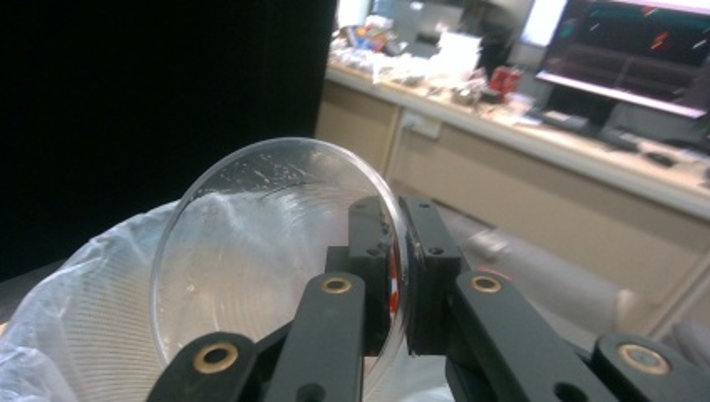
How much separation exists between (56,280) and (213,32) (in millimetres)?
802

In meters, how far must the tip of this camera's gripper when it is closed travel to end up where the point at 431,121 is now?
1.400

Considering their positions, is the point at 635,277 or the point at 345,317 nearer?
the point at 345,317

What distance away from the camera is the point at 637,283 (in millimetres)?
1230

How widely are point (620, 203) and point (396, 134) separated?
32.98 inches

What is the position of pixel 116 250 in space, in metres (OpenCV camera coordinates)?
(-0.146, 0.030, 0.222)

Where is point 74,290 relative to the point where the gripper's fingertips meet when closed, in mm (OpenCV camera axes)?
(-160, 42, 82)

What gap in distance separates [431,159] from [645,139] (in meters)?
0.854

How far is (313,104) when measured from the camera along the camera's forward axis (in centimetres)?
125.1

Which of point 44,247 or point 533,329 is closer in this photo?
point 533,329

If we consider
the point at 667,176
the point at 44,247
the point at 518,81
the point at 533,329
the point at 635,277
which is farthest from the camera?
the point at 518,81

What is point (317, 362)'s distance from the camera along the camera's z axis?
5.1 centimetres

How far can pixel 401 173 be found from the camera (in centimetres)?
162.5

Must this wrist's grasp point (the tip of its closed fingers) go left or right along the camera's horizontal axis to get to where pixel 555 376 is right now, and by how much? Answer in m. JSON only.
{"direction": "right", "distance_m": 0.018}

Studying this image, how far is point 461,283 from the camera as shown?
0.228 feet

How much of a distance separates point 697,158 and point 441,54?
1041 mm

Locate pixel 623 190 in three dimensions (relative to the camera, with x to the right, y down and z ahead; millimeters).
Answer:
(862, -34, 1156)

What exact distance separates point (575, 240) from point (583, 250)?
45 millimetres

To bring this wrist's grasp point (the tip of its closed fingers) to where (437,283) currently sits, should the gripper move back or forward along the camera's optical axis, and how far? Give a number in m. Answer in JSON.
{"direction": "back", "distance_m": 0.035}

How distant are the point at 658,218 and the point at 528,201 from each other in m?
0.380

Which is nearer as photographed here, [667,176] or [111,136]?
[111,136]

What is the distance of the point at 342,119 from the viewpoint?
168.4 cm

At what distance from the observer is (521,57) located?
5.337ft

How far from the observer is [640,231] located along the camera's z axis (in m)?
1.170

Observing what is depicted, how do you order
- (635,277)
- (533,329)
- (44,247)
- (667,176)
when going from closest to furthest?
(533,329) → (44,247) → (667,176) → (635,277)

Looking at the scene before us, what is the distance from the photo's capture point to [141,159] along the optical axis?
2.738 feet

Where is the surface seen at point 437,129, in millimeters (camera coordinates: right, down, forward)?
(331, -282, 1445)
